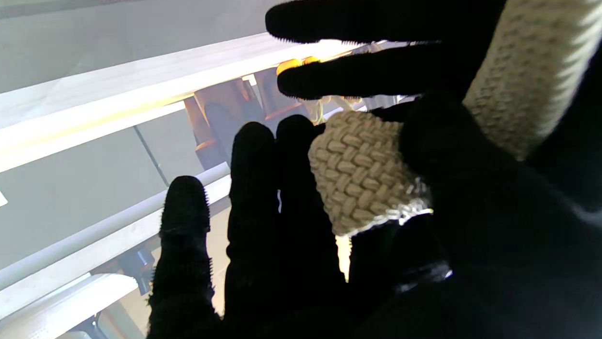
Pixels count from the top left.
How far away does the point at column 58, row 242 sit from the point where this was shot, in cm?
28.2
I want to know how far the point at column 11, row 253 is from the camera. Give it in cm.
26.2
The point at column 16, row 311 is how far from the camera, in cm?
26.5
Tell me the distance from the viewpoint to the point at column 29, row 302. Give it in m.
0.270
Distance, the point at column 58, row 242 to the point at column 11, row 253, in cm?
3.7
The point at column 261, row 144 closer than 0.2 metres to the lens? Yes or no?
Yes.
